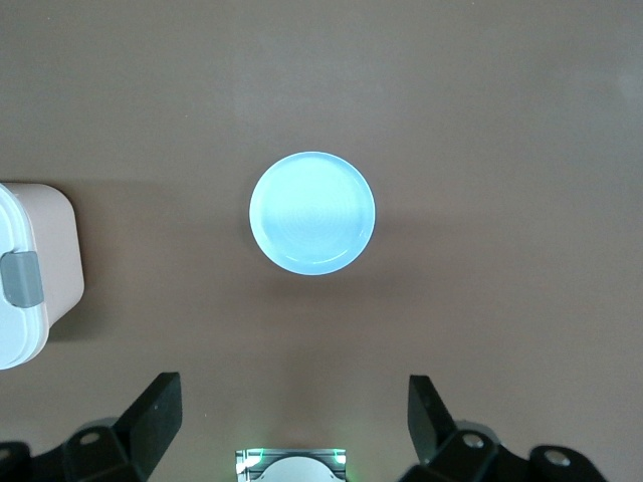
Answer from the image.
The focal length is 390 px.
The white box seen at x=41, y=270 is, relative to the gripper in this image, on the left.
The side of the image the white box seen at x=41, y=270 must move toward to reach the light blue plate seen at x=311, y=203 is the right.
